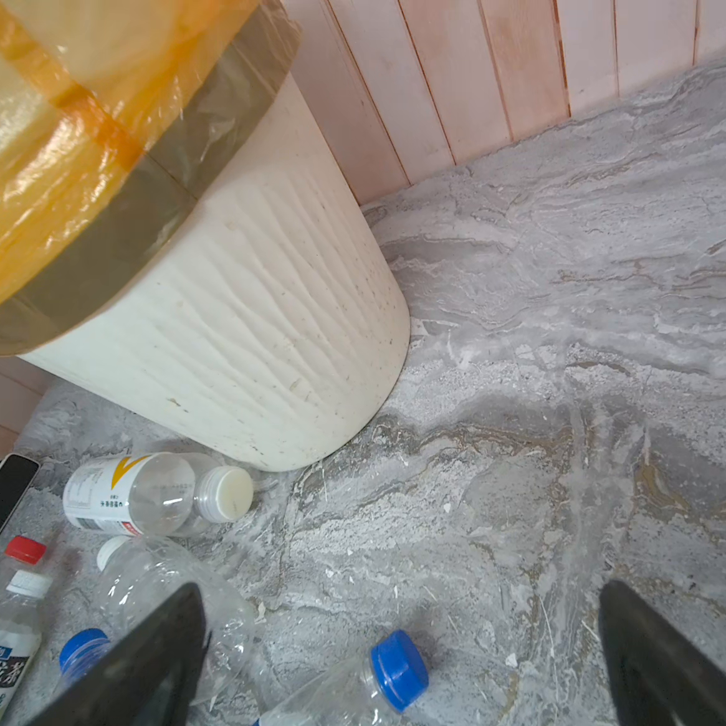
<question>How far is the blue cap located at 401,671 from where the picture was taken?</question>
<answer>20.9 cm</answer>
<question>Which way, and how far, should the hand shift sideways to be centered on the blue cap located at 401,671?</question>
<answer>right 0.3 cm</answer>
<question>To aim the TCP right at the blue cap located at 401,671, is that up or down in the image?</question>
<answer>down</answer>
